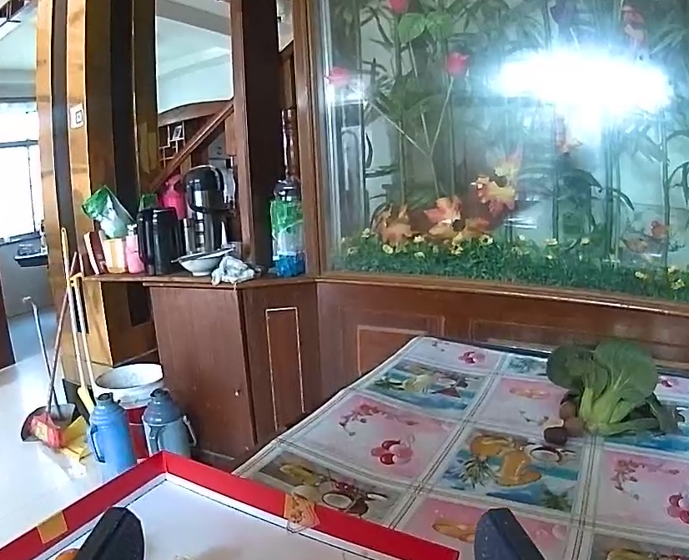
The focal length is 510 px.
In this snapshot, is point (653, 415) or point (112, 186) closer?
point (653, 415)

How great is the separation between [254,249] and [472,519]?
4.445ft

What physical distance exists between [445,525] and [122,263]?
1.69m

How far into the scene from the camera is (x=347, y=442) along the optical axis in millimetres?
466

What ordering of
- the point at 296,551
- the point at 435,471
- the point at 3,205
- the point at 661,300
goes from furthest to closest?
the point at 3,205 > the point at 661,300 > the point at 435,471 > the point at 296,551

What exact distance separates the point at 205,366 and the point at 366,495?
4.339 feet

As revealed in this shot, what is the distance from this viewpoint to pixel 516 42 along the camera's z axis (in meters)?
1.26

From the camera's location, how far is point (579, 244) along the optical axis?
1.29 metres

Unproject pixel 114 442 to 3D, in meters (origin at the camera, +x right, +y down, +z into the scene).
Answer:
(-0.762, 0.519, 1.518)

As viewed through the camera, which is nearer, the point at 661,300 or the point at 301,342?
the point at 661,300

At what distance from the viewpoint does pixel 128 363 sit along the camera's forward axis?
78.48 inches

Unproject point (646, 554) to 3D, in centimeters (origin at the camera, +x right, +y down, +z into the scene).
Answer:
(22.3, 18.3, 28.3)

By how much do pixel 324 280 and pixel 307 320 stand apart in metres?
0.14

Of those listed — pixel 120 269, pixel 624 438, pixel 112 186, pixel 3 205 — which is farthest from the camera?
pixel 3 205

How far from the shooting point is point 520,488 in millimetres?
385

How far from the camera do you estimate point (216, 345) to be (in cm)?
157.5

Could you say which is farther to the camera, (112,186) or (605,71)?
(112,186)

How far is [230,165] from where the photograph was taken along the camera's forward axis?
1797 mm

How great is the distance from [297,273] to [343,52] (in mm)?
709

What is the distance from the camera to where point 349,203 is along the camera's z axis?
155.6cm

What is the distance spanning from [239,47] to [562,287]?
3.970 feet

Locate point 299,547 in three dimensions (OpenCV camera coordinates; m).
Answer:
(-0.029, 0.178, 0.312)

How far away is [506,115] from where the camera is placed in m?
1.31
